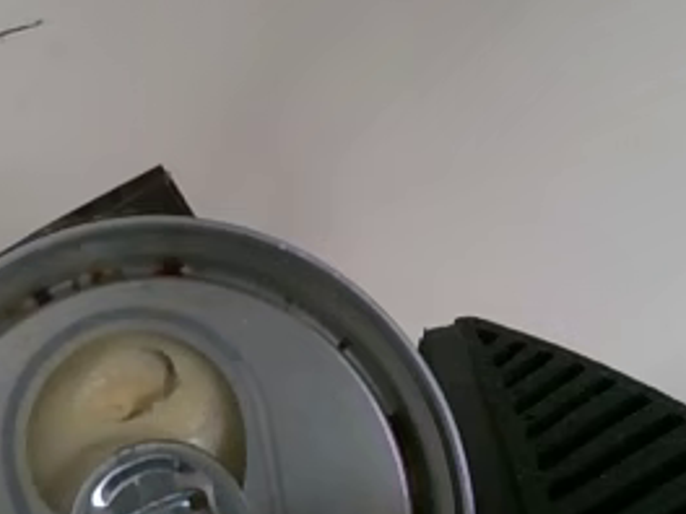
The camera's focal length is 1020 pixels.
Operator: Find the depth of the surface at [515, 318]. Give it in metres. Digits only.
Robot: 0.298
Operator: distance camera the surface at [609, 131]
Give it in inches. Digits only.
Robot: 12.4
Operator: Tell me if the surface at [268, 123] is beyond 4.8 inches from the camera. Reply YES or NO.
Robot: YES
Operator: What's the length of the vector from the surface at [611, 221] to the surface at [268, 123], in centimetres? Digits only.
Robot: 10.6
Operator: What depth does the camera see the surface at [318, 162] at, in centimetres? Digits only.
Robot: 29.5
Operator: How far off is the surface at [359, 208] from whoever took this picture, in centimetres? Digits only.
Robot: 29.5
